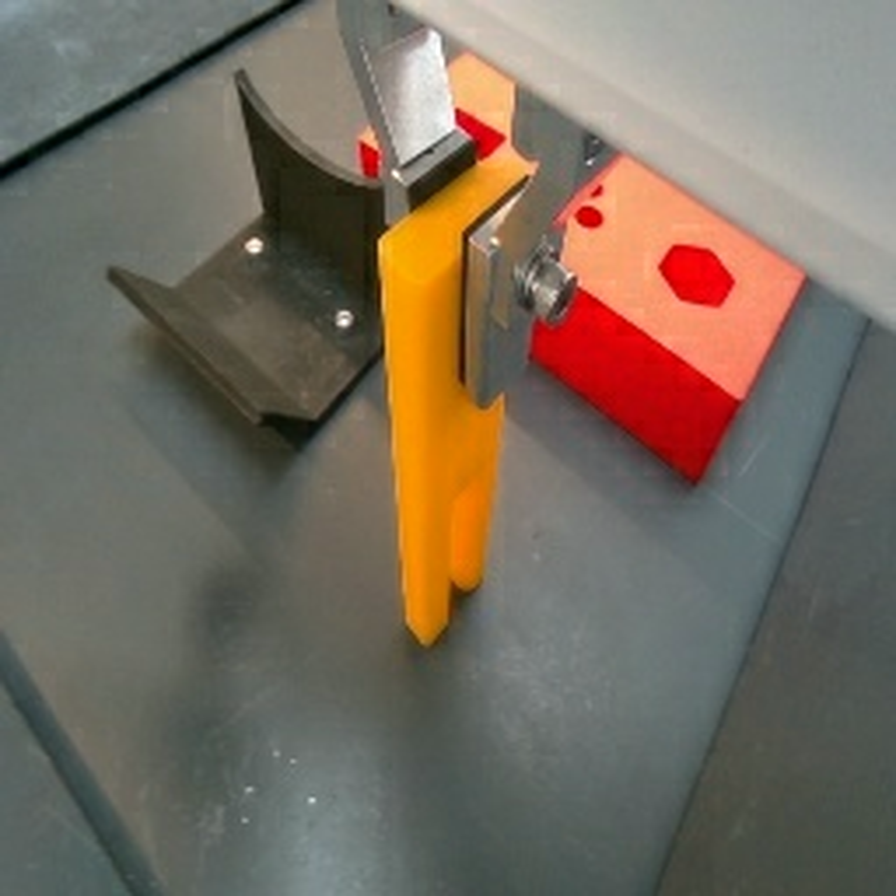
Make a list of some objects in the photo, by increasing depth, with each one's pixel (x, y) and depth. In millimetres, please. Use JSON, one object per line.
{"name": "red block", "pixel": [677, 313], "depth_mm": 252}
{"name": "black curved bracket", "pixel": [285, 316], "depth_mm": 310}

